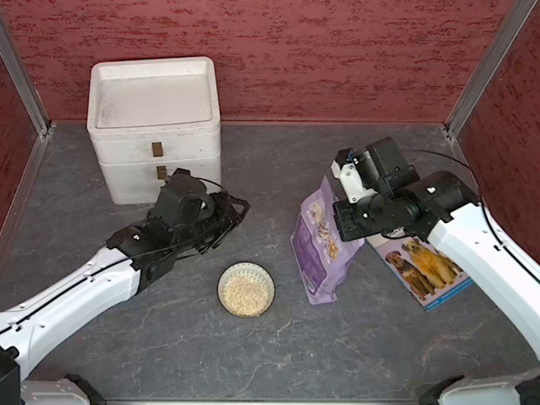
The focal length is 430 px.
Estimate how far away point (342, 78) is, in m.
1.15
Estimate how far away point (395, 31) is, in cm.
103.5
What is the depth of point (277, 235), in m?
1.01
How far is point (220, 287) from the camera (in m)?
0.87
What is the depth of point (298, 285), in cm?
93.0
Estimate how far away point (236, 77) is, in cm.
114.6
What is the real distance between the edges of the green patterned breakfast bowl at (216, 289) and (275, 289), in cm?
12.1
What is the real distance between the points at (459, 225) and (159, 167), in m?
0.63
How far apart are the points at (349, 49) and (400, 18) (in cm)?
13.2
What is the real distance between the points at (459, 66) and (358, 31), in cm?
30.5
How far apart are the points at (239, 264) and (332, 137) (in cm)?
49.9
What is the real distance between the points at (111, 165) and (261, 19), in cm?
48.0
